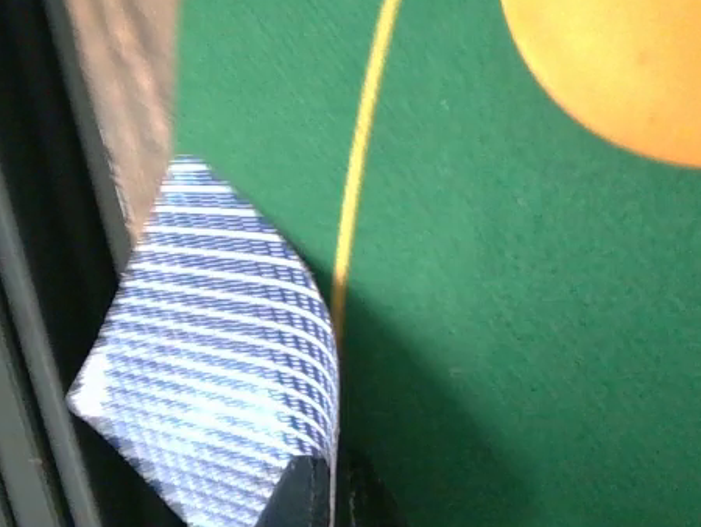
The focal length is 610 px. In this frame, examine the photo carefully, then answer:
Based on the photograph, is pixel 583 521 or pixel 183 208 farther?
pixel 183 208

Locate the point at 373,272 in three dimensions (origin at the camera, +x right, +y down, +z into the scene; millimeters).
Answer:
(3, 1, 86)

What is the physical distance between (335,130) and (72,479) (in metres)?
0.113

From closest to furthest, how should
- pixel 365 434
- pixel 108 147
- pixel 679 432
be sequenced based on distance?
pixel 679 432 → pixel 365 434 → pixel 108 147

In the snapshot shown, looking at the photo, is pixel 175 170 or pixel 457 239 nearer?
pixel 457 239

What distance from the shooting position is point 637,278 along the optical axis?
0.225 feet

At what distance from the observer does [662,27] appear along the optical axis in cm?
6.0

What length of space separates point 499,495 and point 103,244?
0.098 metres

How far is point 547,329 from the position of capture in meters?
0.075

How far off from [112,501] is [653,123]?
139 millimetres

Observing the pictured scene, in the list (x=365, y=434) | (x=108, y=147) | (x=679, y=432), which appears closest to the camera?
(x=679, y=432)

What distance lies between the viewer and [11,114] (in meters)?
0.131

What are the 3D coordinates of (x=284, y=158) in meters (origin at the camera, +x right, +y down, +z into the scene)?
(-0.010, -0.016, 0.090)

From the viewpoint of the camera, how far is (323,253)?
9.0 centimetres

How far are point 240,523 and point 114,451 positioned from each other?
0.057 m

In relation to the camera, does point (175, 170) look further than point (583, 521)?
Yes

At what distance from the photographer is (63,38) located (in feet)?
0.399

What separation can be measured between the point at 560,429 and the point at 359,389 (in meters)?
0.029

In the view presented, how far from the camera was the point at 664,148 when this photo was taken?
6.2 cm

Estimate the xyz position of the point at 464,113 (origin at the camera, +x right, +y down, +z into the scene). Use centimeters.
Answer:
(1.4, -1.8, 7.5)

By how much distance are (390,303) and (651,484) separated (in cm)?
3.9

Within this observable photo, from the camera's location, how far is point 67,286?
0.139 metres

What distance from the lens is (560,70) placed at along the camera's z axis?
0.214 feet
